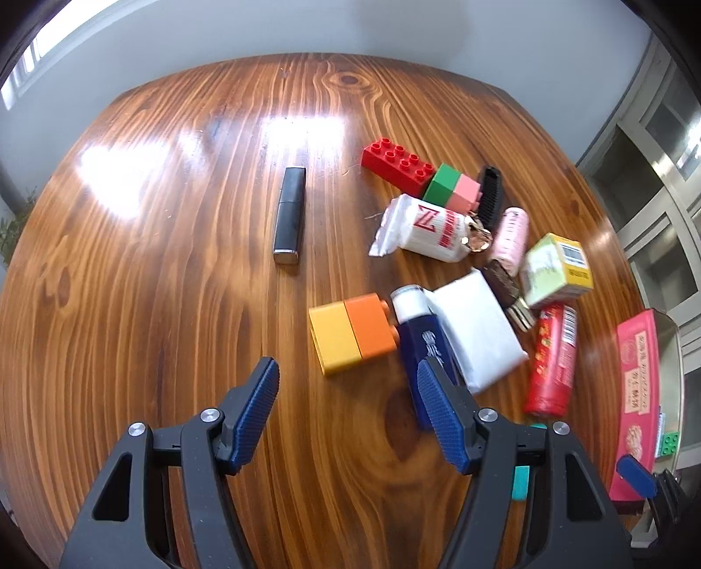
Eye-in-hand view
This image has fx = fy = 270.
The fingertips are 3.0 centimetres off the table.
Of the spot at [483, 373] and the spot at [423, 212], the spot at [483, 373] is lower.
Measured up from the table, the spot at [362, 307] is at 3.2 centimetres.
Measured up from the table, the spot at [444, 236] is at 3.2 centimetres.
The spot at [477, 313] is 1.8 centimetres above the table.
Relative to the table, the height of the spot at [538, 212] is 0.0 centimetres.
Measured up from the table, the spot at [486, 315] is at 1.8 centimetres.
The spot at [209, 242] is 0.0 centimetres above the table.
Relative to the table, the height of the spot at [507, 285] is 2.0 centimetres.
